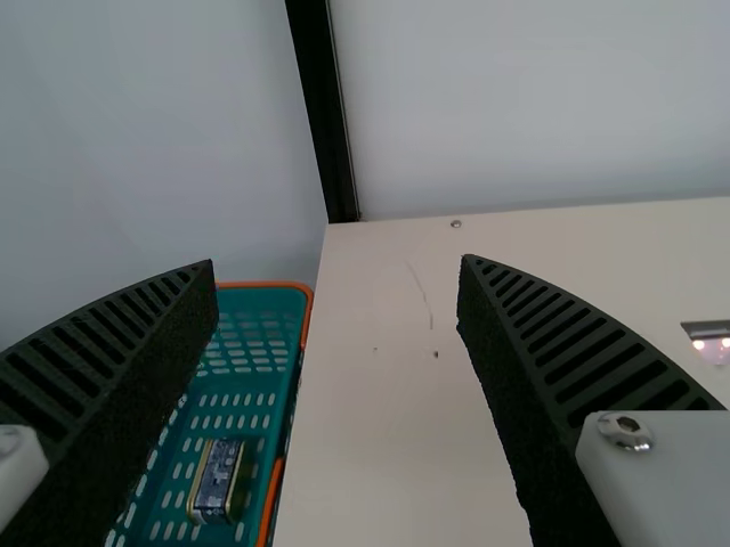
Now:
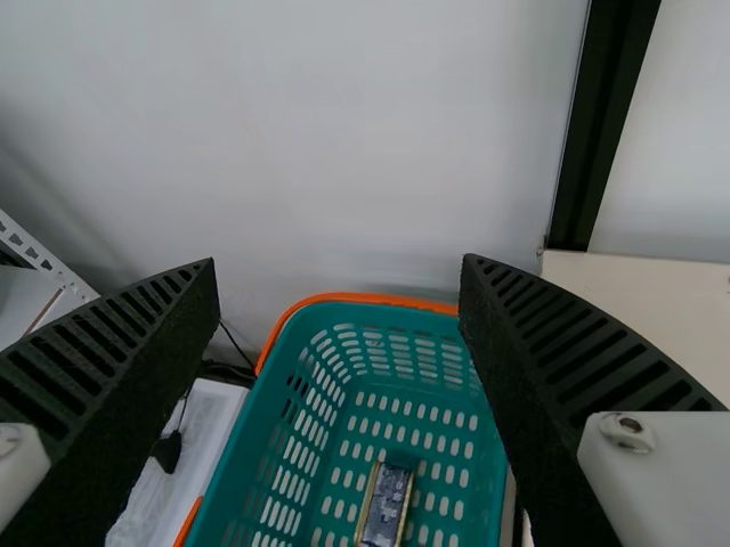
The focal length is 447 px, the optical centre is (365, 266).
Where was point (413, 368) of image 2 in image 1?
[247, 359]
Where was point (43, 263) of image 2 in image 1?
out of view
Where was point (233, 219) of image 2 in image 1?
[71, 247]
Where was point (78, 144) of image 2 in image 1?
out of view
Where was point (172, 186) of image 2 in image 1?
[6, 217]
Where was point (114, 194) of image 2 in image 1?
out of view
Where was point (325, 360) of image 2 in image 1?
hidden
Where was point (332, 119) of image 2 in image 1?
[145, 135]
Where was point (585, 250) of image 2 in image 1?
[357, 219]
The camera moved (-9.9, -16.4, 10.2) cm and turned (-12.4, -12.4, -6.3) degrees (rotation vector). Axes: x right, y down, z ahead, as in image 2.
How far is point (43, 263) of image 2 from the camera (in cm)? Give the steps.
Same point in image 1: out of view, so can't triangulate
Depth ~ 71.4 cm
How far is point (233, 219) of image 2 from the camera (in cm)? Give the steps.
Same point in image 1: (71, 247)
Lens distortion: small
Corrected for the turn = (71, 247) rotated by (12.4, 12.4, 6.3) degrees = (194, 130)
Disparity in y = 130 - 219 = -89 px
Pixels from centre = 130 - 266 = -136 px
Depth = (focal length * move down - pixels from centre * move ahead) / disparity = (447 * (-16.4) - (-136) * 10.2) / (-89) = (-7330.8 - (-1387.2)) / (-89) = -5943.6 / (-89) = 66.8 cm
